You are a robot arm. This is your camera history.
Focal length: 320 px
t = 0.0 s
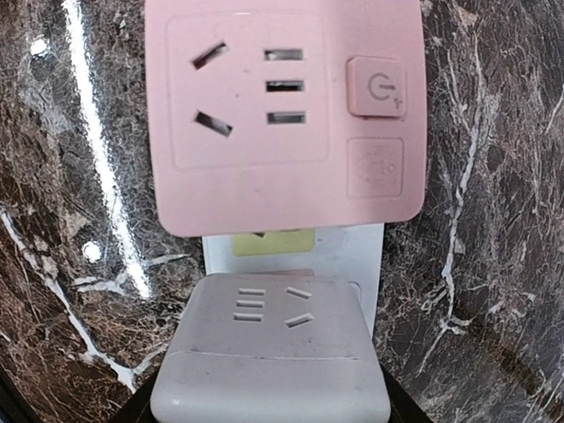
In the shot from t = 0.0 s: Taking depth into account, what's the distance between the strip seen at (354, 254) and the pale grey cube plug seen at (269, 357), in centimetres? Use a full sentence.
The actual distance between the strip seen at (354, 254) and the pale grey cube plug seen at (269, 357) is close to 7.7 centimeters.
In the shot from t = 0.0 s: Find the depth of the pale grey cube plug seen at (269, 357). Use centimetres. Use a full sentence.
By my estimate, the pale grey cube plug seen at (269, 357) is 7.1 centimeters from the camera.
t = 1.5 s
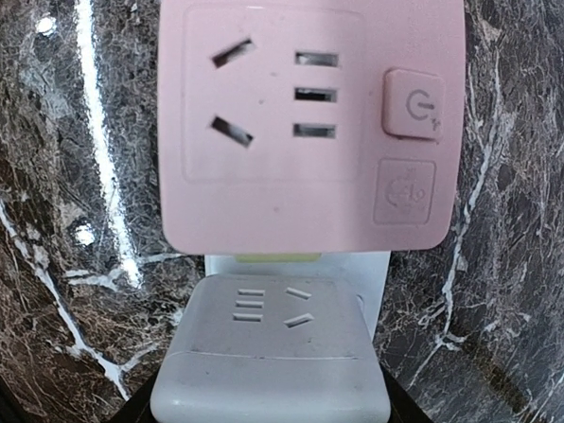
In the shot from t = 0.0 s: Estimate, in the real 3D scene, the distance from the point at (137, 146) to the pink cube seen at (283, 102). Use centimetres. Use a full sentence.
From the point at (137, 146) to the pink cube seen at (283, 102) it is 10.7 centimeters.
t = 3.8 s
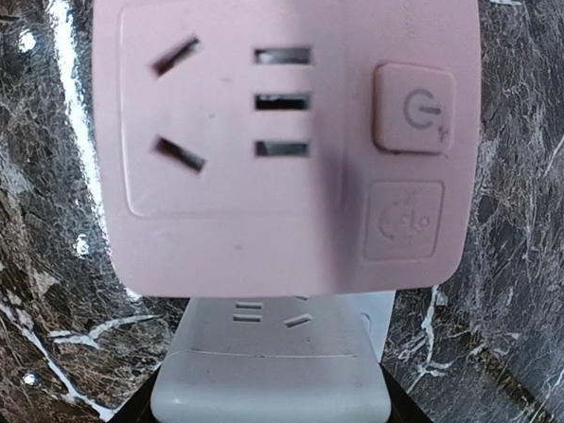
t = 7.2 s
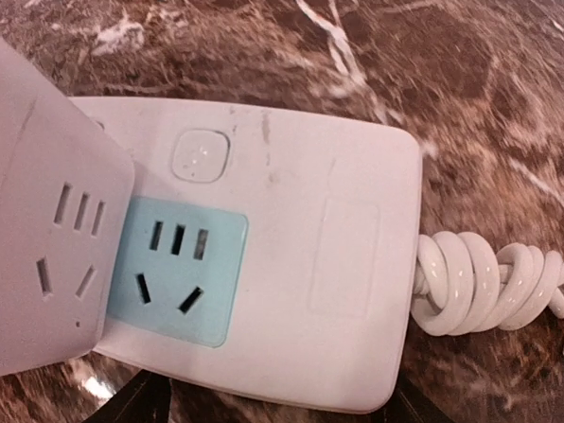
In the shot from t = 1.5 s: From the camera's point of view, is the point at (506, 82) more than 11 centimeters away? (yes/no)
Yes
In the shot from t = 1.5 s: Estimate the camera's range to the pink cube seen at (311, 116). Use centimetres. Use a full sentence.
The distance from the camera to the pink cube seen at (311, 116) is 5.3 centimeters.
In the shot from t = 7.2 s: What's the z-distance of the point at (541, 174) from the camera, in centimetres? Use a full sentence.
Relative to the camera, the point at (541, 174) sits at a depth of 11.3 centimeters.
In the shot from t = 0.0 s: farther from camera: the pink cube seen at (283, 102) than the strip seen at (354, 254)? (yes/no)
No
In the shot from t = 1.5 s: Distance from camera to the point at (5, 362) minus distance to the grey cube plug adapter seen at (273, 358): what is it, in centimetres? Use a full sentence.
The extra depth of the point at (5, 362) over the grey cube plug adapter seen at (273, 358) is 8.8 centimeters.
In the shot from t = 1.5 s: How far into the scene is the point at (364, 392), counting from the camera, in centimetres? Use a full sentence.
The scene depth at the point at (364, 392) is 6.2 centimeters.
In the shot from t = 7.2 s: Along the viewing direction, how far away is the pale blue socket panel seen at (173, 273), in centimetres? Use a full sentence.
The camera sees the pale blue socket panel seen at (173, 273) at a depth of 7.3 centimeters.
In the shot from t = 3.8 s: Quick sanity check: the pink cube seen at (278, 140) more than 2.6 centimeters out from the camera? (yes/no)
Yes
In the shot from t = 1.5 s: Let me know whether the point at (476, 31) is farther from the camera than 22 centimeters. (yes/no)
No
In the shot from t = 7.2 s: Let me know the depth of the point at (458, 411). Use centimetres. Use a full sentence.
The point at (458, 411) appears at a camera distance of 9.2 centimeters.
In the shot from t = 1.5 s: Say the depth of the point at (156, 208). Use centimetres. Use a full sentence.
In camera coordinates, the point at (156, 208) has a depth of 14.3 centimeters.
